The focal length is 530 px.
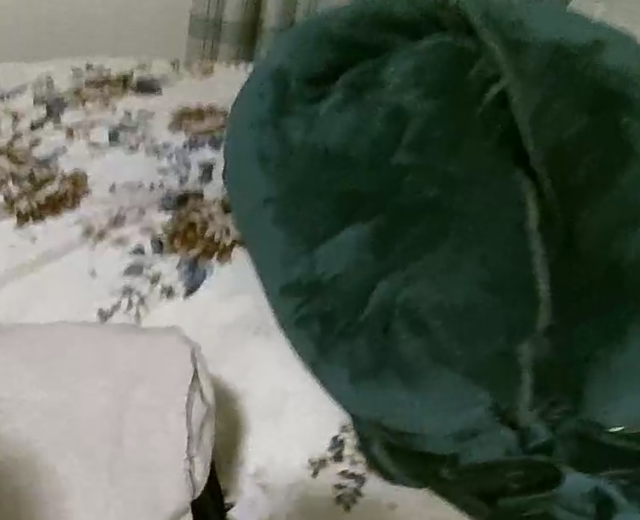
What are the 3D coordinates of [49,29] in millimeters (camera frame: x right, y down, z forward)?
(-650, -640, 1147)

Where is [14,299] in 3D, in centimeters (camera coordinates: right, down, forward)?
(-34.5, 2.9, 53.0)

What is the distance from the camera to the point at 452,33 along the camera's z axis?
2.184ft

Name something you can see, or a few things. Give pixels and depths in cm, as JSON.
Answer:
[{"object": "dark green plush blanket", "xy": [497, 260], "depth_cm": 53.5}]

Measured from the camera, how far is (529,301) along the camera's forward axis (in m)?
0.523

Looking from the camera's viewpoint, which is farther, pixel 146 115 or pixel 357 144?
pixel 146 115

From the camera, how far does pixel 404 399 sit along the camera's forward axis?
48.8 centimetres

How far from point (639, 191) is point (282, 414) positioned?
18.81 inches

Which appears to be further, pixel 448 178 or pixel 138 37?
pixel 138 37

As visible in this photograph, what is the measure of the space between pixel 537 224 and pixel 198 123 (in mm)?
573

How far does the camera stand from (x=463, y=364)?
49.2 centimetres

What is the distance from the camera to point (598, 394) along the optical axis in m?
0.509

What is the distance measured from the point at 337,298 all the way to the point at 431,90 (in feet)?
0.936

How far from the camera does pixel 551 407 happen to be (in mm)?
508

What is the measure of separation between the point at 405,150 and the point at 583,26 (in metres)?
0.415

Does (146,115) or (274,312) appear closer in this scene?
(274,312)

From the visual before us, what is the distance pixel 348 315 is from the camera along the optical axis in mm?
515

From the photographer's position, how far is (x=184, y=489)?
0.279 meters
